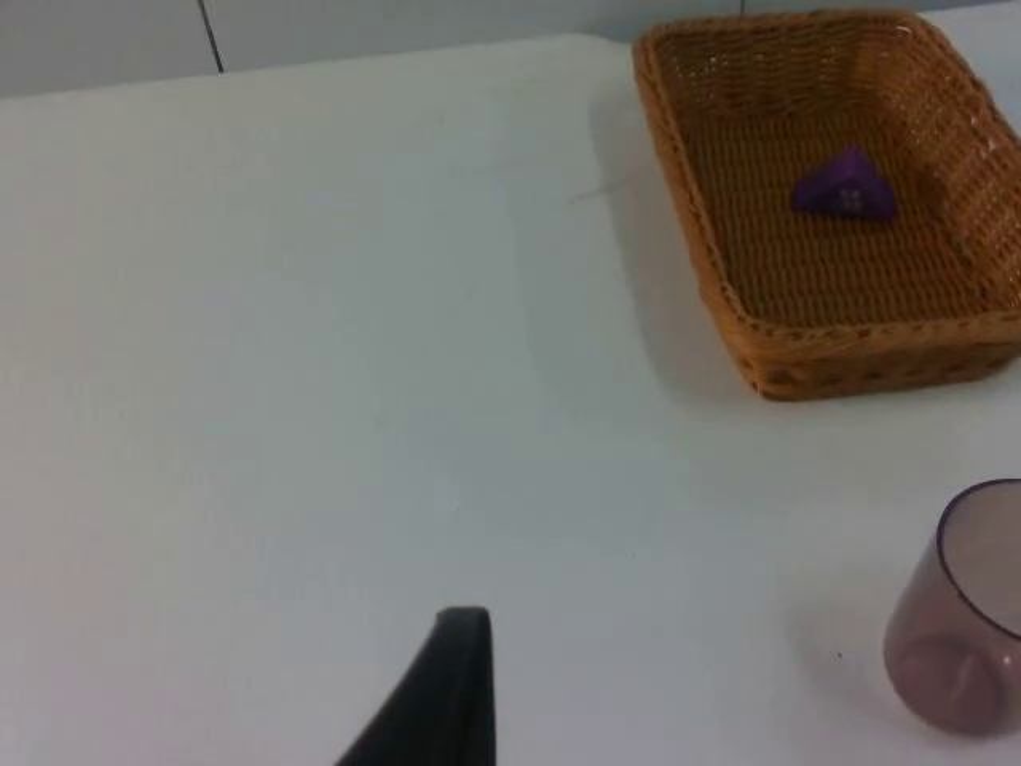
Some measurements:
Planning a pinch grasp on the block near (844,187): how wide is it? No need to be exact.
2 in
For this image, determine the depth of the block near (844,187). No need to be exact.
23 in
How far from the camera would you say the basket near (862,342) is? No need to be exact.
18 in
